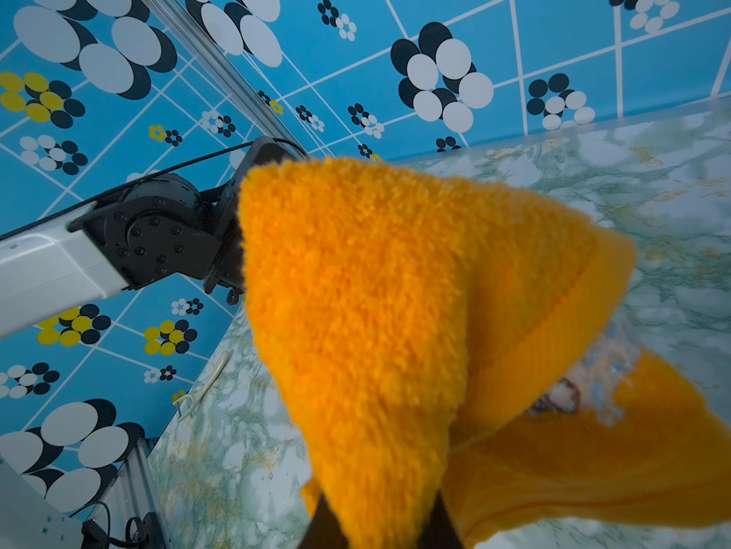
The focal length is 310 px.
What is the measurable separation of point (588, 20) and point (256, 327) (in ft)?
1.608

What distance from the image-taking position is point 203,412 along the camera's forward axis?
579 mm

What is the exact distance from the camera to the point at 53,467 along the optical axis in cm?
57.6

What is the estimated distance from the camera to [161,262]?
0.789 ft

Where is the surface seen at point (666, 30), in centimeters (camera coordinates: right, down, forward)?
(32.2, -24.4, 32.3)

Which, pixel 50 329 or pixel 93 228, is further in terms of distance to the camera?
pixel 50 329

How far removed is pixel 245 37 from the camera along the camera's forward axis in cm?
60.4

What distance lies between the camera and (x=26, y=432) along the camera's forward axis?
0.547m

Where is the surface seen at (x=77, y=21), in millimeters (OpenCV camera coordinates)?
(-509, -416, 534)

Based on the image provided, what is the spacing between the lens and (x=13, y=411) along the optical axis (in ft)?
1.749

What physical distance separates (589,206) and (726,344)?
0.167 metres

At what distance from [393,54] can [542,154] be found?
0.277m

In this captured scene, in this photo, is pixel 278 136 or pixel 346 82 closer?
pixel 346 82

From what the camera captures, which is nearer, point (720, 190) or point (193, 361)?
point (720, 190)

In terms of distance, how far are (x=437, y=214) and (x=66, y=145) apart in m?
0.764

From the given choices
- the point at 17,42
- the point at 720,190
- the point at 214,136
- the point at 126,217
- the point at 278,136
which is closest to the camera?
the point at 126,217

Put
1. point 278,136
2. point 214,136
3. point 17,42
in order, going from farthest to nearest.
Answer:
point 278,136, point 214,136, point 17,42

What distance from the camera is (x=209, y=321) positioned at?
732mm

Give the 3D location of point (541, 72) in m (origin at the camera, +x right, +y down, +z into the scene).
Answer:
(0.238, -0.256, 0.412)

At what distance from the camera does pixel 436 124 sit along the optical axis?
55.8 centimetres

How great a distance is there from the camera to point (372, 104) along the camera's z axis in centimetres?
59.1

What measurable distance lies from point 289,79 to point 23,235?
0.558m

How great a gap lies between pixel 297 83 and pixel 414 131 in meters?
0.269
